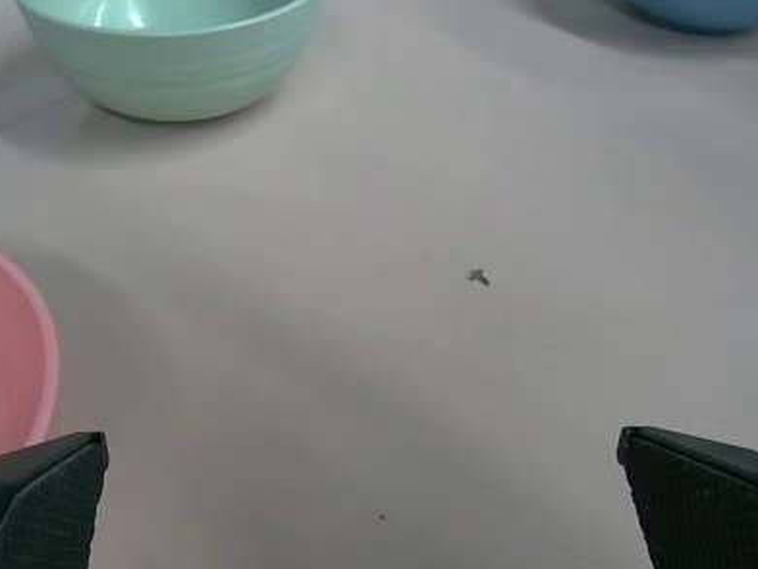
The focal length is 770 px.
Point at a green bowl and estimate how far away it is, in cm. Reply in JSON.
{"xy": [126, 0], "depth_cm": 35.5}
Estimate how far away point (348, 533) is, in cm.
20.1
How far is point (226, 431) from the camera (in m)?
0.223
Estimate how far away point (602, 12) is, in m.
0.400
